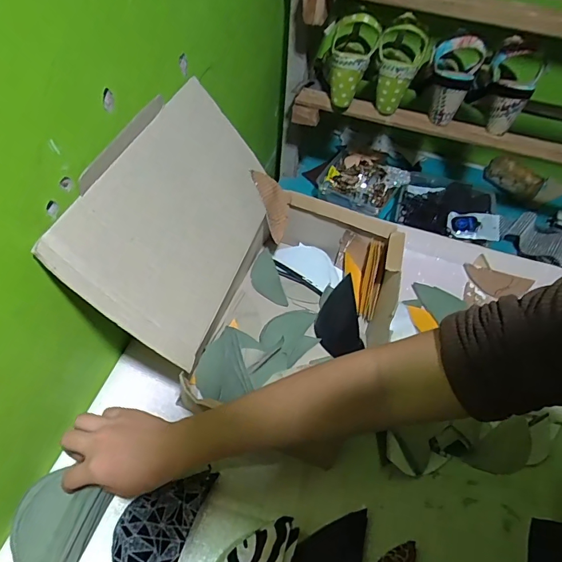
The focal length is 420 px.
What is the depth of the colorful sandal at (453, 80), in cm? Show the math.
Opposite edges: (476, 35), (430, 122)
True span ≈ 16.9 cm
Span in the image = √((476 - 430)² + (122 - 35)²) = 98 px
Distance = focal length × true span / span in the image = 420 × 16.9 / 98 = 72.4 cm
